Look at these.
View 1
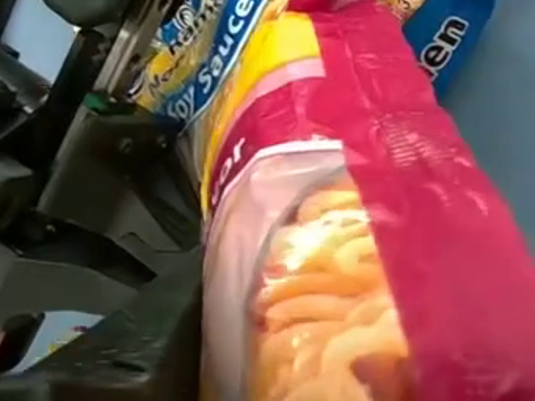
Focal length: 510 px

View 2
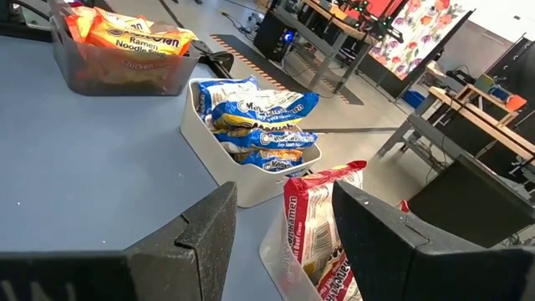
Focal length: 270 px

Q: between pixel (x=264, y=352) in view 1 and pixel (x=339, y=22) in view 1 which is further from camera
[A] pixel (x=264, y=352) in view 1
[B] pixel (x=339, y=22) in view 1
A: B
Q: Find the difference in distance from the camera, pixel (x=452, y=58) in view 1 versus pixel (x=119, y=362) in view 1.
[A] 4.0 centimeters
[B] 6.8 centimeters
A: B
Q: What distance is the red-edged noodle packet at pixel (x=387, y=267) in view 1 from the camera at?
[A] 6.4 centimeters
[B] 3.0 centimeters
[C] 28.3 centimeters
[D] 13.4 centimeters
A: A
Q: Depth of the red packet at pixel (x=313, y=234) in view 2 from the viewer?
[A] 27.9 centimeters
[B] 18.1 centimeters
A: A
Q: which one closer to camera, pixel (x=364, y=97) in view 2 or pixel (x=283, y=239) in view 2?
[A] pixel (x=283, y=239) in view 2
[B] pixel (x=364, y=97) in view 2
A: A
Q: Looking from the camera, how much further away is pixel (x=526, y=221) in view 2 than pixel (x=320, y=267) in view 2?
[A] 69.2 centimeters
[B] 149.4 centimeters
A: B
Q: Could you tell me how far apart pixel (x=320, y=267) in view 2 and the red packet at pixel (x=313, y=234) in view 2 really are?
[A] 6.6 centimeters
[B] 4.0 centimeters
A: B
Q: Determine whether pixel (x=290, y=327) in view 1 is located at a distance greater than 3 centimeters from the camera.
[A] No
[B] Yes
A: B
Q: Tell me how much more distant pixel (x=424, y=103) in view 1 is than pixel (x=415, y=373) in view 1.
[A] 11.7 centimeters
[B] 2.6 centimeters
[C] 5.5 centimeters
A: B
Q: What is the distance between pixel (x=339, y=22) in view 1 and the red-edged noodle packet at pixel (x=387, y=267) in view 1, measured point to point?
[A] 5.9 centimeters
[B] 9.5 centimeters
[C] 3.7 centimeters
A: A
